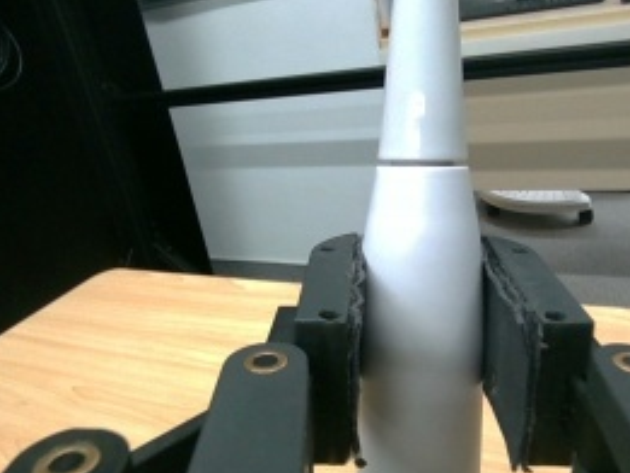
**Need the farther of the surface at (x=165, y=177) and the surface at (x=619, y=102) from the camera.**
the surface at (x=165, y=177)

**Is the surface at (x=237, y=401) in excess of 0.17 ft from the lens? Write 1 for yes and 0 for no.**
1

**Need depth of the surface at (x=107, y=90) from the camera. In feet, please.**
roughly 4.7 ft

**farther from camera: the surface at (x=438, y=401) than the surface at (x=6, y=153)? Write 1 for yes and 0 for no.**
0

**Compute the depth of the surface at (x=512, y=162) in camera coordinates. In feet, please.**
roughly 4.2 ft

**The surface at (x=165, y=177) to the surface at (x=619, y=102), how far (feet)?**
roughly 3.9 ft

